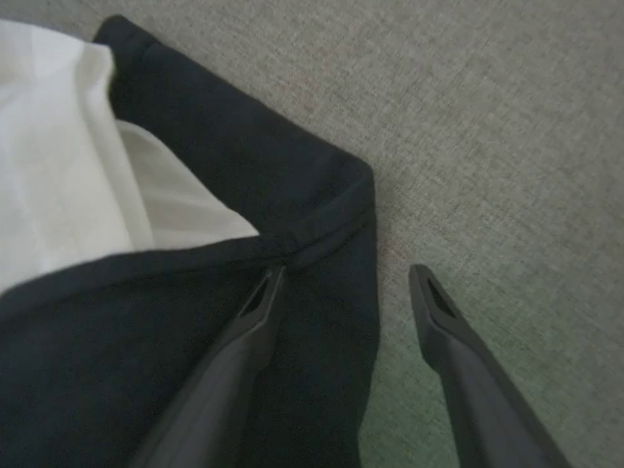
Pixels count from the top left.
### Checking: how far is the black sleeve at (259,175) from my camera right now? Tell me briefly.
Somewhere near 11.2 cm.

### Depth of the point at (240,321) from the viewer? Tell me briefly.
The depth is 8.6 cm.

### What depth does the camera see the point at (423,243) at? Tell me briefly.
Estimated at 11.3 cm.

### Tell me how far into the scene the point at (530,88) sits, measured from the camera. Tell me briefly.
It's roughly 11.3 cm from the lens.

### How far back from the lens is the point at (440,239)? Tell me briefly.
Estimated at 11.2 cm.

